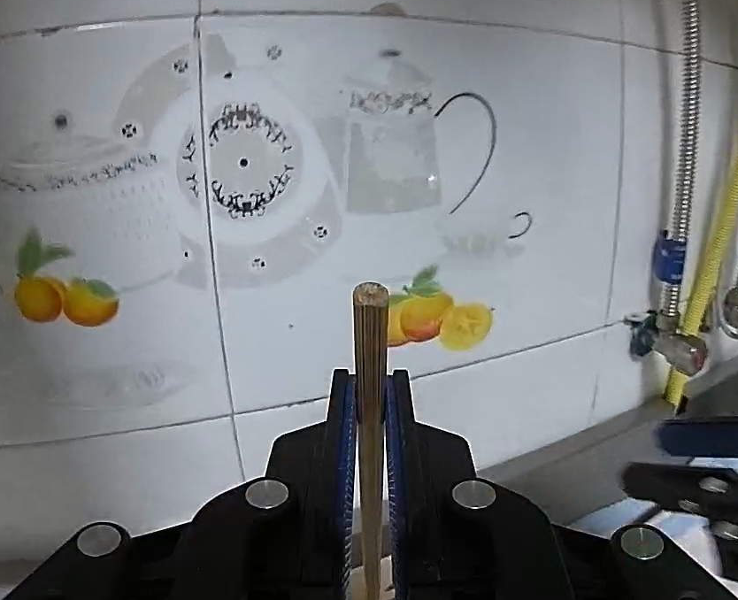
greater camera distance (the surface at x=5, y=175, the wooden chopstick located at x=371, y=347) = The surface at x=5, y=175
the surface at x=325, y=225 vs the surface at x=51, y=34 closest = The surface at x=51, y=34
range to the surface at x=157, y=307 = 31 cm
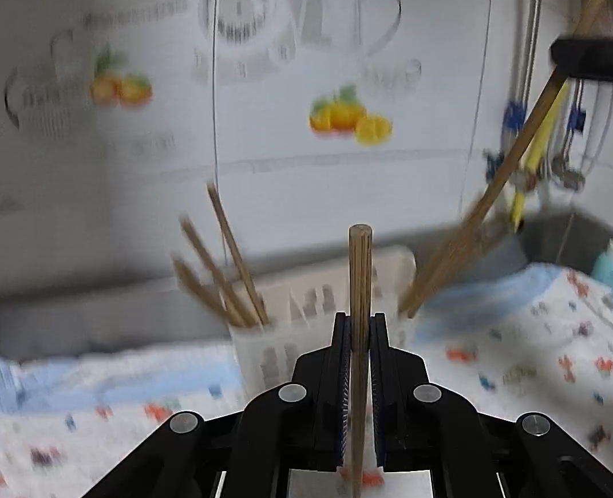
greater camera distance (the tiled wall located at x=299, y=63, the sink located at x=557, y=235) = The sink
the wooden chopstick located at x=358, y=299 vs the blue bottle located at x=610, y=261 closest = The wooden chopstick
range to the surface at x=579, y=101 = 39 cm
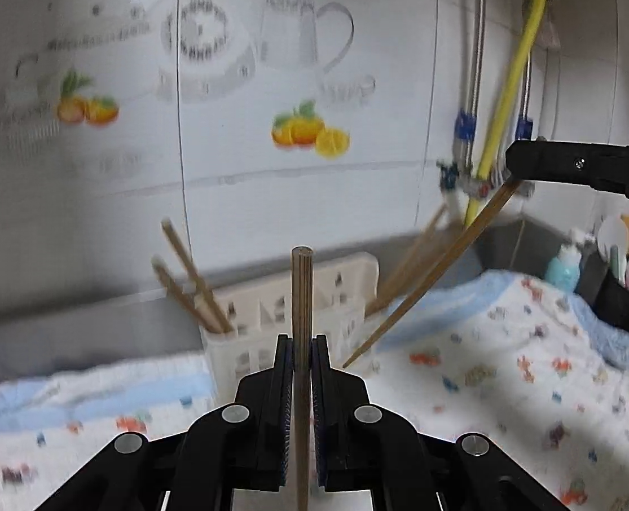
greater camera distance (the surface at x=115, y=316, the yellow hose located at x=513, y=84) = The yellow hose located at x=513, y=84
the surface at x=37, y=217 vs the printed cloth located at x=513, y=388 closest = The surface at x=37, y=217
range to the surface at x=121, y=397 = 34 cm
